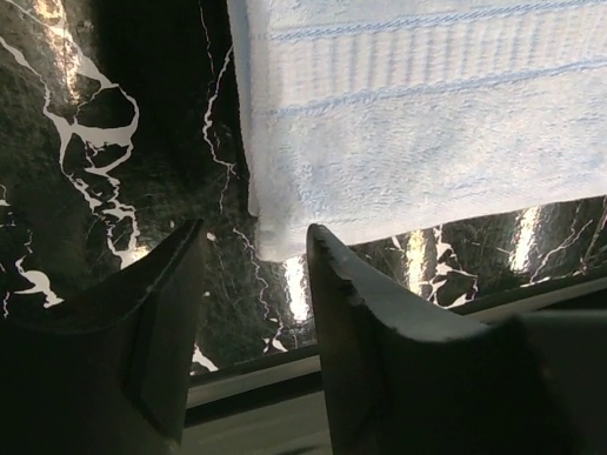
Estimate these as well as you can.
**Still short of the towel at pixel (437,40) after the jaws advance 9 cm straight ahead?**
No.

**What's the left-right separation from the fingertips to the towel? (Unit: cm)**
5.7 cm right.

